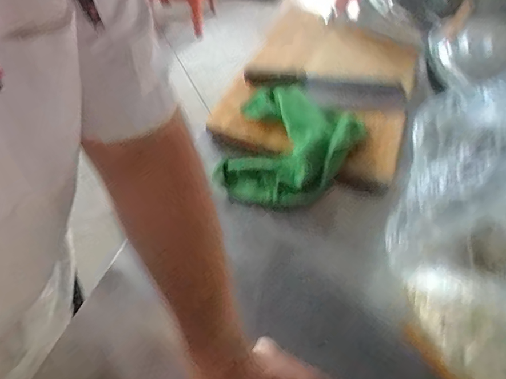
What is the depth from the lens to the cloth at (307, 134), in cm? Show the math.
Opposite edges: (299, 86), (239, 203)
True size parallel to the image plane: about 20.9 cm
Apparent size = sqrt((299 - 239)^2 + (203 - 86)^2) = 131 px
Focal length: about 420 px
Distance from the camera = focal length * true size / apparent size = 420 * 20.9 / 131 = 67.0 cm
